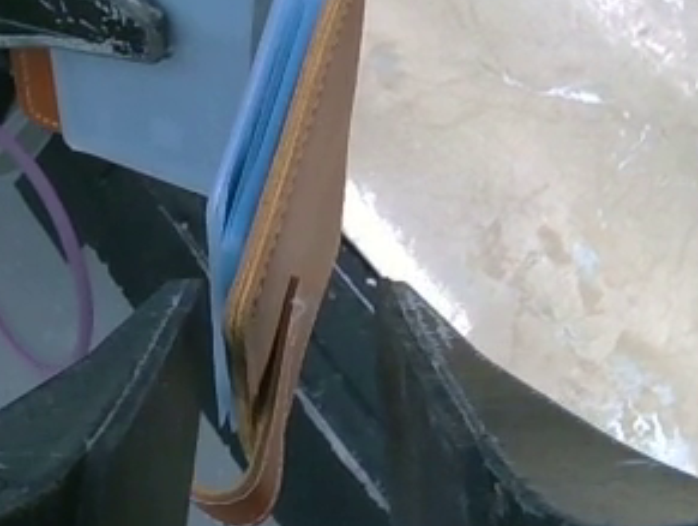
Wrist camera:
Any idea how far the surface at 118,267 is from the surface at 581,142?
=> Estimated: 24.5 cm.
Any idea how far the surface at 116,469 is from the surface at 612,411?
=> Estimated: 33.9 cm.
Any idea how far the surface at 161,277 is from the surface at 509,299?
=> Estimated: 18.0 cm.
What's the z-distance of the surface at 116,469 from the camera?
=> 7.9 cm from the camera.
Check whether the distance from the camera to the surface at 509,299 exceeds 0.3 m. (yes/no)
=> Yes
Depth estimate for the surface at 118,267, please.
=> The surface at 118,267 sits about 49.6 cm away.
